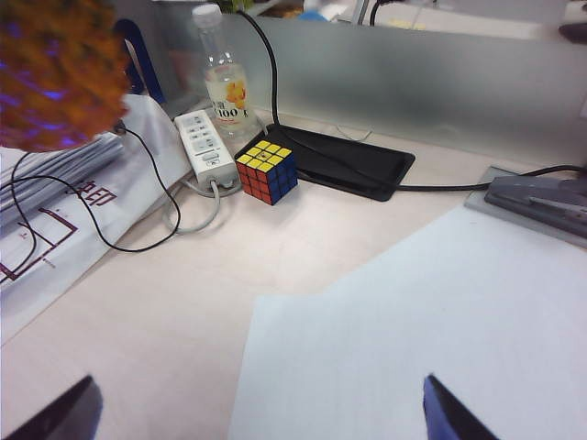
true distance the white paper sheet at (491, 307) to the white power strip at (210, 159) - 16.0 in
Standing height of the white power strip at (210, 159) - 1.8 in
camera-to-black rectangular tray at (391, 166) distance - 23.8 in
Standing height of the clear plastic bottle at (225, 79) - 7.8 in
